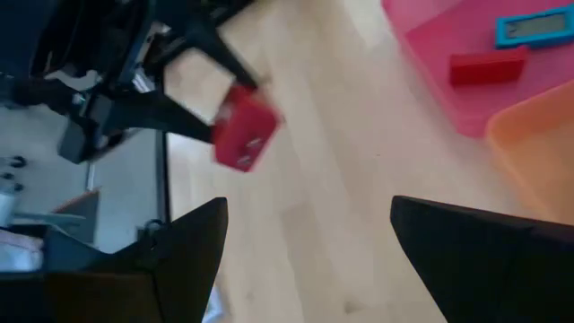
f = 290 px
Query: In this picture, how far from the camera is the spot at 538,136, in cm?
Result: About 26.8 cm.
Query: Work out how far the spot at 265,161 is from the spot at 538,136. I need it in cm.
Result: Roughly 30.0 cm in a straight line.
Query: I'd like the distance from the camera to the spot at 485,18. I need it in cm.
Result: It's about 33.0 cm away.
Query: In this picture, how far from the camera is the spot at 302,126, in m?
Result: It's 0.401 m away.
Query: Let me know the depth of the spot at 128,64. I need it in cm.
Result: 19.6 cm or so.
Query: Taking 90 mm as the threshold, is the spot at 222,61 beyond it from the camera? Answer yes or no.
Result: Yes
